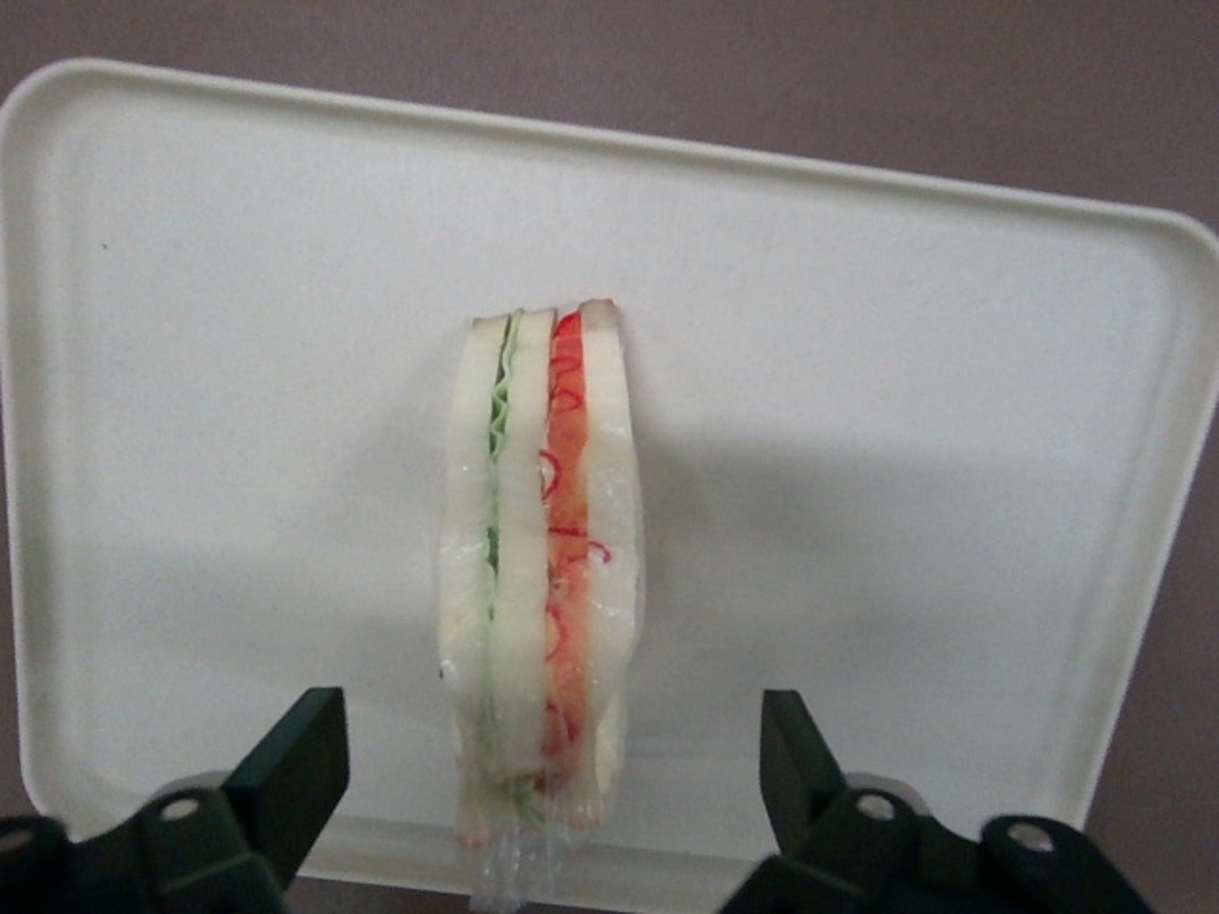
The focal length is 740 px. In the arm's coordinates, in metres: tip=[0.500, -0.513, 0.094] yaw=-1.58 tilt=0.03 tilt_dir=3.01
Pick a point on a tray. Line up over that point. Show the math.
Tray: at (924, 398)
Going straight down, the gripper lands at: (560, 699)
Error right in the image ≈ 0.114 m
Error up in the image ≈ 0.057 m
Image right, in the arm's axes = (cos(yaw), sin(yaw)) = (cos(-1.58), sin(-1.58)) = (-0.009, -1.000)
Image up, in the arm's axes = (-sin(yaw), cos(yaw)) = (1.000, -0.009)
Move = error right * image right + error up * image up = 0.114 * (-0.009, -1.000) + 0.057 * (1.000, -0.009) = (0.056, -0.115) m
Goal = tip + move = (0.500, -0.513) + (0.056, -0.115) = (0.556, -0.628) m
Distance to move = sqrt(0.056^2 + (-0.115)^2) = 0.128 m
Already lined up (within 0.02 m)? 0.128 >= 0.02, so no
